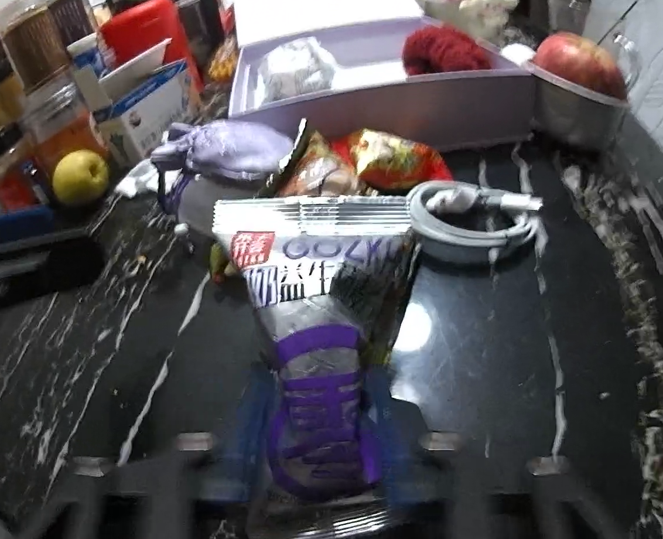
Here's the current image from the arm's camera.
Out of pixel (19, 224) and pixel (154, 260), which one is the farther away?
Pixel (154, 260)
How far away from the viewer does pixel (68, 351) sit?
173 mm
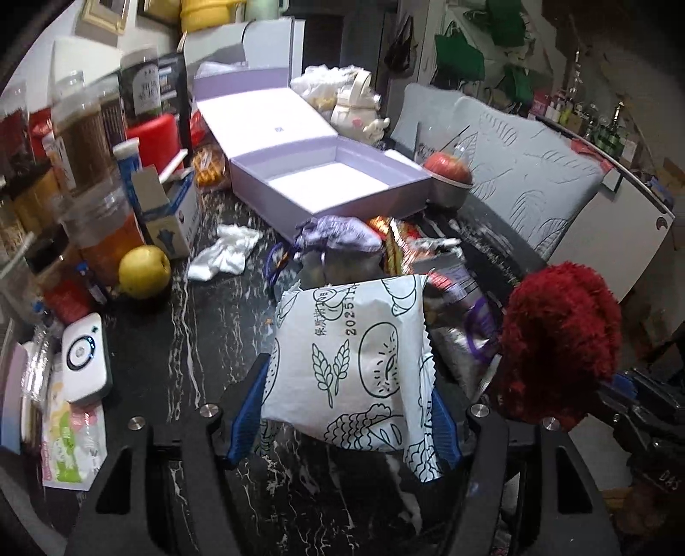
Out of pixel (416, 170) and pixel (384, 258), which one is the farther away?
Pixel (416, 170)
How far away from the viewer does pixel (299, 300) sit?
101 mm
